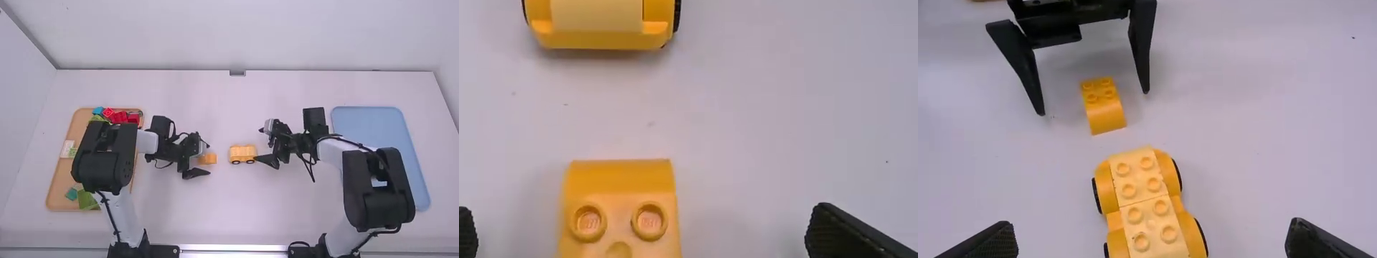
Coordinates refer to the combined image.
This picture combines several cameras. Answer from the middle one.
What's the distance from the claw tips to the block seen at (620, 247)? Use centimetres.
roughly 1.0 cm
